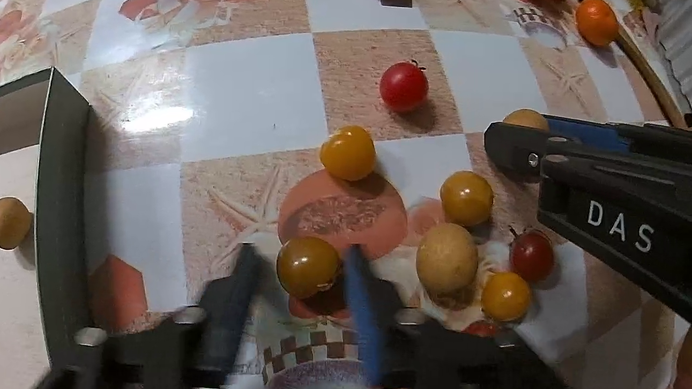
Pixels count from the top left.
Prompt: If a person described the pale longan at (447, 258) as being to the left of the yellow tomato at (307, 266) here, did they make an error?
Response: yes

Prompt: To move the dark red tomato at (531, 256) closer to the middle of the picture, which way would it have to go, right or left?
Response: left

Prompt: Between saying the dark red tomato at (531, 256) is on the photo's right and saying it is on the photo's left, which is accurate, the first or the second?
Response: the first

